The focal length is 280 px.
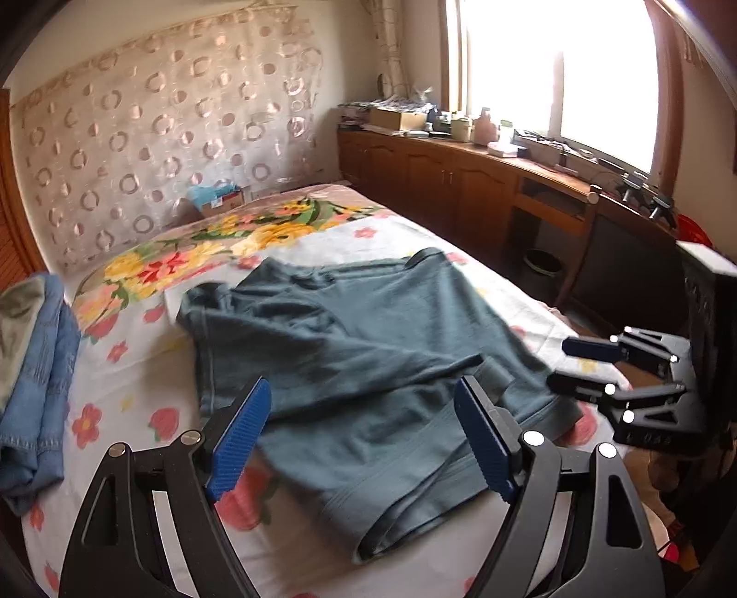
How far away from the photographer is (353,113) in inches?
66.12

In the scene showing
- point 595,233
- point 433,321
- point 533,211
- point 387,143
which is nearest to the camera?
point 433,321

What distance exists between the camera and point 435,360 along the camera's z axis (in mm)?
219

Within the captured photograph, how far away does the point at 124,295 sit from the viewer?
2.359 feet

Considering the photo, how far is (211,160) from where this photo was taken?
1.495 metres

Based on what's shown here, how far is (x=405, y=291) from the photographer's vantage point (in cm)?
29.7

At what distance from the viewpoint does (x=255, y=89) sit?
1.337 metres

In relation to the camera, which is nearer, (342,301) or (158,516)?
(158,516)

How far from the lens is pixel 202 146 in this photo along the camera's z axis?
140.1 cm

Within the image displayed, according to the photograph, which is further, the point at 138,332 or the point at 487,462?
the point at 138,332

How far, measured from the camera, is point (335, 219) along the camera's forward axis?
105.9 centimetres

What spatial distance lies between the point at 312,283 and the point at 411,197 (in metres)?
1.485

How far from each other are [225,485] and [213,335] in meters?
0.188

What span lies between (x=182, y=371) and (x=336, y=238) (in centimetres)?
27.0

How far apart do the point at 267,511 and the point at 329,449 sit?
6.3 cm

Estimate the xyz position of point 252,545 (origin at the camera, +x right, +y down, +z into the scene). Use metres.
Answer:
(-0.069, 0.149, 0.125)

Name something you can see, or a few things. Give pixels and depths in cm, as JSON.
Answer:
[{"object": "floral bedsheet", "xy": [138, 359], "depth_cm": 23.8}]

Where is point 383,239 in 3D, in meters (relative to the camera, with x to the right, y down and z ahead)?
(0.030, -0.101, 0.394)
